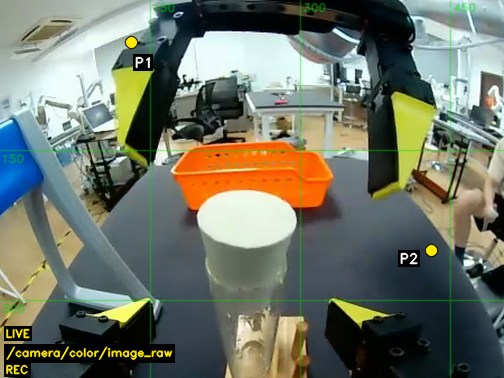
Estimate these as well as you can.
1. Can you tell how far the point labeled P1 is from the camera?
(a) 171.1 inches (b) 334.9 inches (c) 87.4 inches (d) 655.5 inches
(a)
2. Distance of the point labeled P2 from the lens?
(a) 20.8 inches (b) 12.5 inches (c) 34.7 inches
(b)
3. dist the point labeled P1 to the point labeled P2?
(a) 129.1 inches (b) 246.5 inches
(b)
